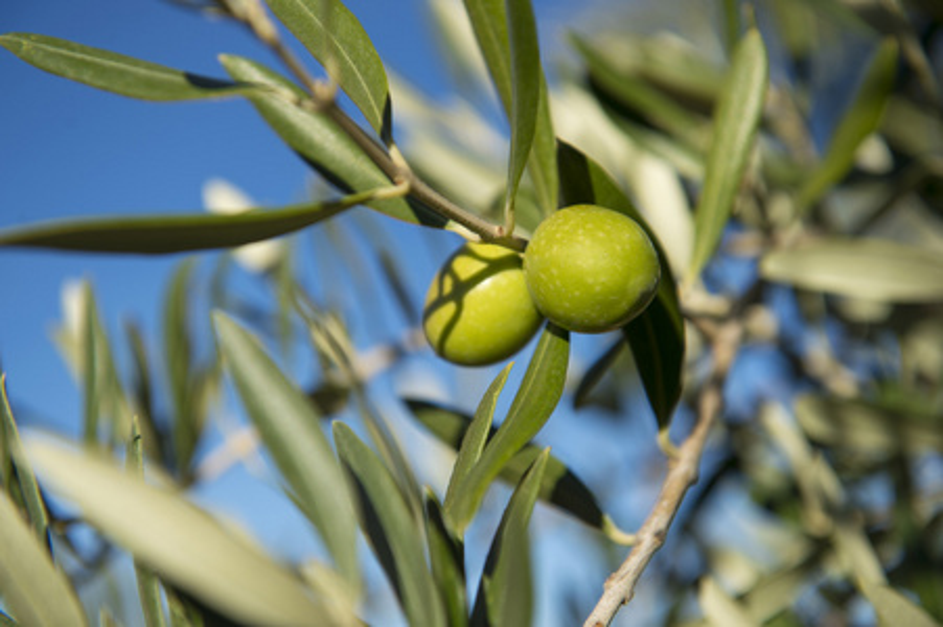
(1) Seen from the camera, which is farther off, the olive leaf at (663, 308) or the green olive at (590, 268)?
Solution: the olive leaf
(2) Can I get the width of the green olive at (590, 268)? A rough figure will do. Say it as you would aloud.
Solution: nineteen millimetres
